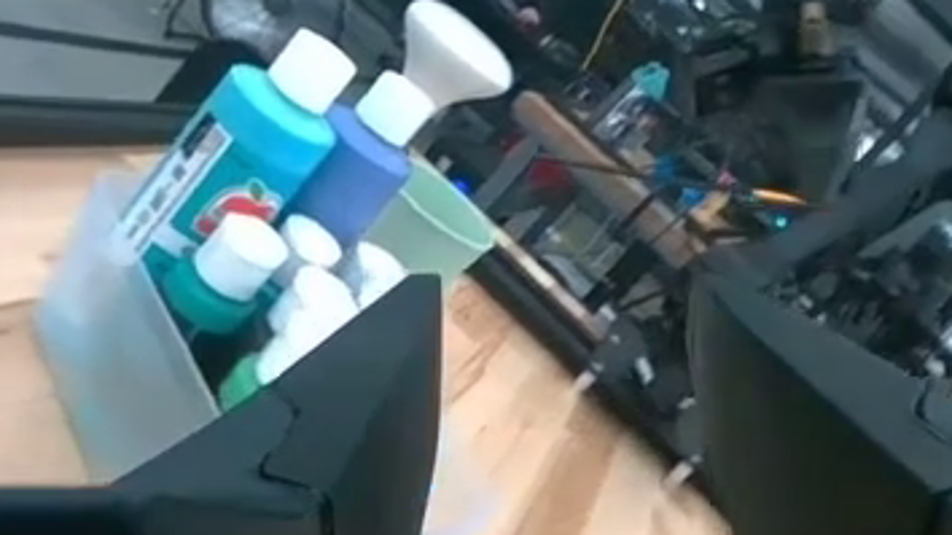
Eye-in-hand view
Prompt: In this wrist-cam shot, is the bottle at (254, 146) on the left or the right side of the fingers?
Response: I'm going with left.

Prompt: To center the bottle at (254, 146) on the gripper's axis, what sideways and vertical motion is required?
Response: Move the gripper 10.2 cm left and 5.1 cm down.

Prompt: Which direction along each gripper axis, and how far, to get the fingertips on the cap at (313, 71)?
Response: The hand-frame displacement from the fingertips to the cap at (313, 71) is 8.2 cm left, 2.7 cm down and 22.7 cm forward.

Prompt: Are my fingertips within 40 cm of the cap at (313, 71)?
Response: yes

